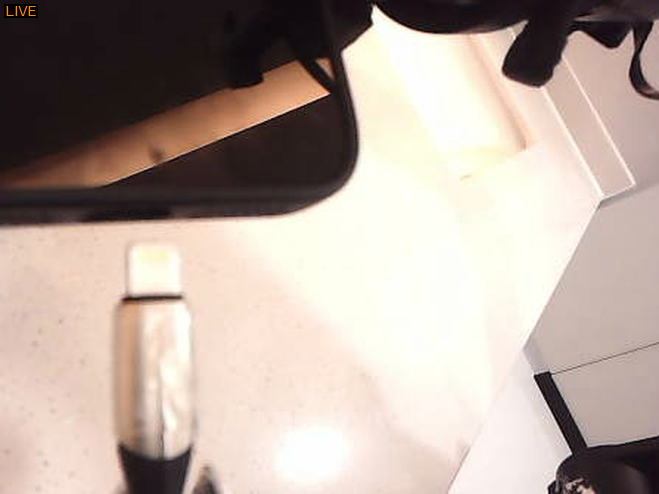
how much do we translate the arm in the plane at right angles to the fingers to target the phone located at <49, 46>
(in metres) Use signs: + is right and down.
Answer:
(-0.014, -0.058)
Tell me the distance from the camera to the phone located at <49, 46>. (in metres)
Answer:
0.082
